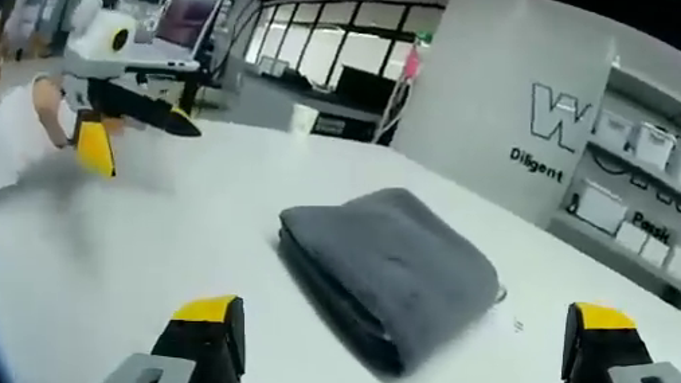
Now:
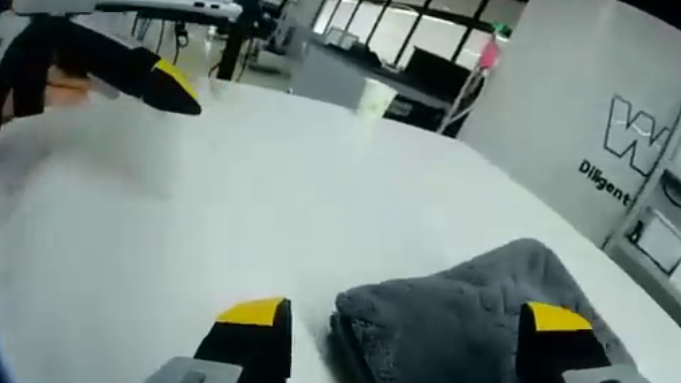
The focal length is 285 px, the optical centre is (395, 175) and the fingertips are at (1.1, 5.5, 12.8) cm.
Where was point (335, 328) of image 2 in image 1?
[282, 237]
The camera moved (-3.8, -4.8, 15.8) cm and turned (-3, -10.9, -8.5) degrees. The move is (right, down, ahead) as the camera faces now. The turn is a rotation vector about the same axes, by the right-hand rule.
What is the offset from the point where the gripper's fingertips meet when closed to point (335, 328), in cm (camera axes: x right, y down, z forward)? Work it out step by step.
Same point in image 1: (282, 237)
Lens distortion: too large to triangulate
Estimated depth ~ 13.3 cm
Right of the camera ~ -3.2 cm
Down from the camera ~ 8.1 cm
Offset = (right, down, depth) - fingertips = (-3.2, 8.1, 13.3) - (1.1, 5.5, 12.8) = (-4.3, 2.6, 0.5) cm
Between the fingers? no
